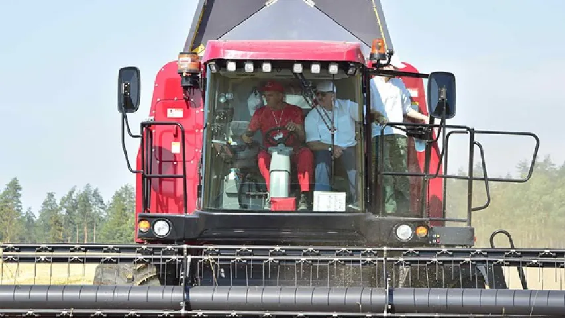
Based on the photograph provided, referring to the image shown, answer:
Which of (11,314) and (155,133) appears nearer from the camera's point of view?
(11,314)

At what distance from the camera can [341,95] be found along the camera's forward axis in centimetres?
1402

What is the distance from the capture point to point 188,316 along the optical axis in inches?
448

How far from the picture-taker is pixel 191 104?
54.0 ft

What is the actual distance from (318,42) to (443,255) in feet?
9.60

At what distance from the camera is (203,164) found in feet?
46.7

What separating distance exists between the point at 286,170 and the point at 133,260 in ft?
6.83

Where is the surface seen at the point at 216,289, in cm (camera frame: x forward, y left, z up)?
(1136, 41, -81)

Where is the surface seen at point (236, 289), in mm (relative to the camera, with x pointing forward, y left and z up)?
(11352, 282, -803)

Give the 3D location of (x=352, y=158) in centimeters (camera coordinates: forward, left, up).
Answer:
(1409, -53, 0)

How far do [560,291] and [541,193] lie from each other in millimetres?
62922

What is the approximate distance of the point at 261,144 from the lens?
1398cm

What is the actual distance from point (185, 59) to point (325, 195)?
86.9 inches

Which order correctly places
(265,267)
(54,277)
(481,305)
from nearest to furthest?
1. (481,305)
2. (265,267)
3. (54,277)

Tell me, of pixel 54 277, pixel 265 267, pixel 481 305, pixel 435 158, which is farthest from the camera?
pixel 54 277

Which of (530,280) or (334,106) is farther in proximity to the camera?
(530,280)

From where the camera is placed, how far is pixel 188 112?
16437 millimetres

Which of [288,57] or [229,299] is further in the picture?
[288,57]

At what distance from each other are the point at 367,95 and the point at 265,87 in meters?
0.90

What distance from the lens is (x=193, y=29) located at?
17484 millimetres

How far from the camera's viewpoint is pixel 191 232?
1380cm

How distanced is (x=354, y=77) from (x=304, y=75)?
44 cm

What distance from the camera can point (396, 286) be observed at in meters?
13.5
